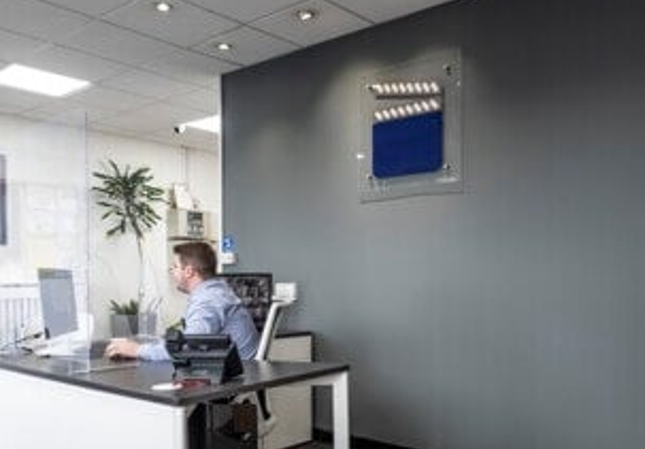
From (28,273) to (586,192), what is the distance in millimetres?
4775

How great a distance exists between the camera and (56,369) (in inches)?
102

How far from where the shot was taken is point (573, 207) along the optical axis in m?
3.20

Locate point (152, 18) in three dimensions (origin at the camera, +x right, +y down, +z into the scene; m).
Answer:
(-1.02, -1.24, 4.09)

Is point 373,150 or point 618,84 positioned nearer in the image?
point 618,84

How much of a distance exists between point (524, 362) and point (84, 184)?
2.61 meters

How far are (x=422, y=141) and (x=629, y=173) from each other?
1224 millimetres

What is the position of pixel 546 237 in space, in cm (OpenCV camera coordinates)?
(120, 8, 329)

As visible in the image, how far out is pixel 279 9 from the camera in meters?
3.94

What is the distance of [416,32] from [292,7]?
29.9 inches

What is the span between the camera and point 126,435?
2.20 metres

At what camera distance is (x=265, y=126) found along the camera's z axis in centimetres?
485

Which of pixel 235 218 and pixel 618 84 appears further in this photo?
pixel 235 218

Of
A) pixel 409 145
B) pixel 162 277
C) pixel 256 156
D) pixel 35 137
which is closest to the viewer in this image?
pixel 409 145

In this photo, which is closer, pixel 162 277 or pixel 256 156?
pixel 256 156

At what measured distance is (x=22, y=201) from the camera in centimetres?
622

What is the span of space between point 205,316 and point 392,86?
193 centimetres

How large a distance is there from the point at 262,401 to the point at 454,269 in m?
1.33

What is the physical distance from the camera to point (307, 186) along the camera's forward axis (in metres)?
4.52

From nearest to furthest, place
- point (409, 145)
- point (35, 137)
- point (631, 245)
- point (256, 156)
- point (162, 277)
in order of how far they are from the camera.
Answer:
point (631, 245) < point (409, 145) < point (256, 156) < point (35, 137) < point (162, 277)

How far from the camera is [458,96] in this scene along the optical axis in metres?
3.73

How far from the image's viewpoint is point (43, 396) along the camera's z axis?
264 cm

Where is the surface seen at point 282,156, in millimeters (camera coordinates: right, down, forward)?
(-278, -476, 4713)
